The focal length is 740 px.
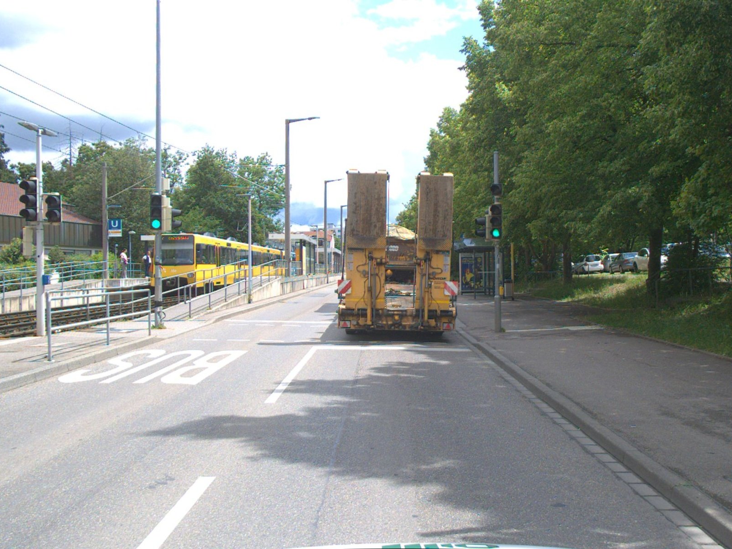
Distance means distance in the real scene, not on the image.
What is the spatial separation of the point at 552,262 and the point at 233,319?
26872mm

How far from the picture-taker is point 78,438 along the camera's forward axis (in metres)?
6.73

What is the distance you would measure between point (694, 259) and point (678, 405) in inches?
685

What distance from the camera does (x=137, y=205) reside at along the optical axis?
56.3 metres

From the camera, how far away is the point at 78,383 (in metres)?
9.90

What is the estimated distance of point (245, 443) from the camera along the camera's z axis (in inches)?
261

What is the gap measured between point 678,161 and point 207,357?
35.0ft

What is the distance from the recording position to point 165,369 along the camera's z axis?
11.2 meters

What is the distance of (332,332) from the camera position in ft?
57.8

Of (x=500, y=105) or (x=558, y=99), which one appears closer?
(x=558, y=99)

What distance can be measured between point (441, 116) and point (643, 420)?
161 ft

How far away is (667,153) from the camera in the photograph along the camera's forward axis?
16162 mm

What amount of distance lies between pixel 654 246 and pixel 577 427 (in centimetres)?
1973

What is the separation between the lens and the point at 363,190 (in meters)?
15.1

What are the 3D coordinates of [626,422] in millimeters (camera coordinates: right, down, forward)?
(2473, 1340, 6916)

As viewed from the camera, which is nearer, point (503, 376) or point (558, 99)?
point (503, 376)

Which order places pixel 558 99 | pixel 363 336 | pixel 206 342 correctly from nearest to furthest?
pixel 206 342 → pixel 363 336 → pixel 558 99

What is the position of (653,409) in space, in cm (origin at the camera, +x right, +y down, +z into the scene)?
(295, 132, 744)

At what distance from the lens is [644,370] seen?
10.2 meters

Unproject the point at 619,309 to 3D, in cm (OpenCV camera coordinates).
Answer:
(725, 97, 2079)

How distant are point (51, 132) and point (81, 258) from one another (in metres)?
33.8

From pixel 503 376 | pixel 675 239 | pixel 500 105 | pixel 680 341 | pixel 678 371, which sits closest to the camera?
pixel 678 371

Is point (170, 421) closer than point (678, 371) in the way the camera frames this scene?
Yes
